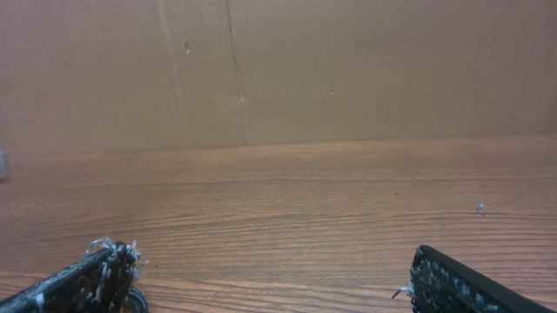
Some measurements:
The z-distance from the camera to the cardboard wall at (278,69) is 568 mm.
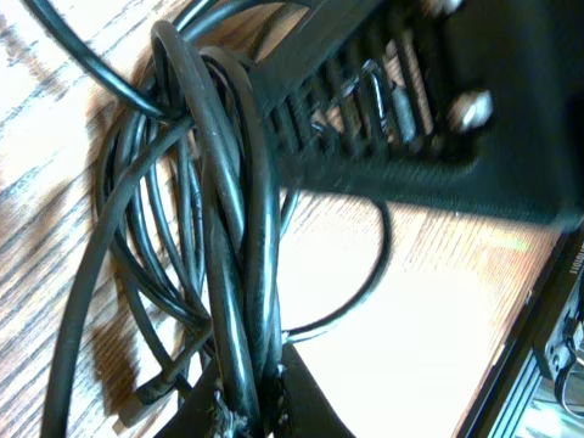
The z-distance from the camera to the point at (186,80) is 84 mm.
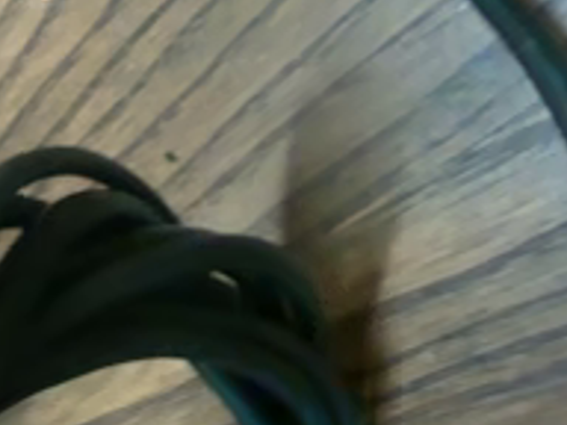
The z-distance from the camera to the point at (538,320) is 129 mm.
